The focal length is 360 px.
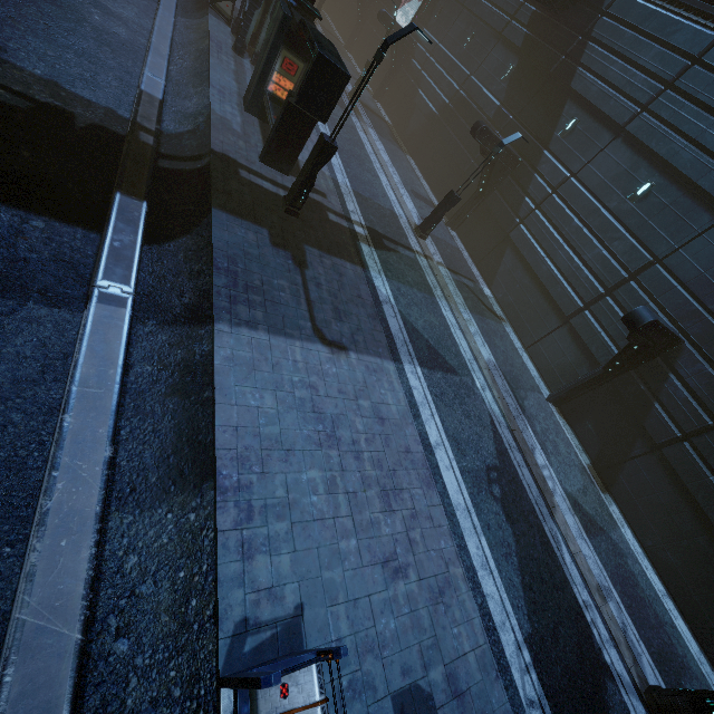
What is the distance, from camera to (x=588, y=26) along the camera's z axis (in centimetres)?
1738

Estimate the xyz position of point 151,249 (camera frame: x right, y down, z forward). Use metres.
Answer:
(-4.98, -2.61, 8.64)

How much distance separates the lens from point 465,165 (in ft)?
72.7

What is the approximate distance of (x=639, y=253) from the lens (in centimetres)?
1409

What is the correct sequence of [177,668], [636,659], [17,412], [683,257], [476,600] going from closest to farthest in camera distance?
[177,668], [17,412], [476,600], [636,659], [683,257]

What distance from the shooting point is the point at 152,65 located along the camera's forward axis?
12.4m

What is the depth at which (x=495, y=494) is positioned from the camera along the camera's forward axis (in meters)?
9.48

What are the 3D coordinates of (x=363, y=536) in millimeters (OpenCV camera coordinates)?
(111, 3246, 6473)

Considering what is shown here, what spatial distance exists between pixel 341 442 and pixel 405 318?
19.3 ft

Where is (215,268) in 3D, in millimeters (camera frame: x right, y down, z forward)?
(-3209, -2017, 8117)

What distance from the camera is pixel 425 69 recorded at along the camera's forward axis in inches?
1065

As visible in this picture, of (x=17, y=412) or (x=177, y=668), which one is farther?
(x=17, y=412)

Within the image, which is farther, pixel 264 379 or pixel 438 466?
pixel 438 466

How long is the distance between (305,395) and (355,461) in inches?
67.5

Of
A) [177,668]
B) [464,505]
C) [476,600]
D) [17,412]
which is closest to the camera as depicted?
[177,668]

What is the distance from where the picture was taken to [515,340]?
17.3 meters

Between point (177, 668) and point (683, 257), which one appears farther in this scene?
point (683, 257)

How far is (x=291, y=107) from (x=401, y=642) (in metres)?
13.7

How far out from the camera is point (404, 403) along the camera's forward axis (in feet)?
30.8

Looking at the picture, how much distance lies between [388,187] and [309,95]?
9454mm

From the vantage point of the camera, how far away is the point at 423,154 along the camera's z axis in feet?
85.0

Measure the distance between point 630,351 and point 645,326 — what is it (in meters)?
2.29

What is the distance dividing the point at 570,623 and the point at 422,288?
11.0 meters
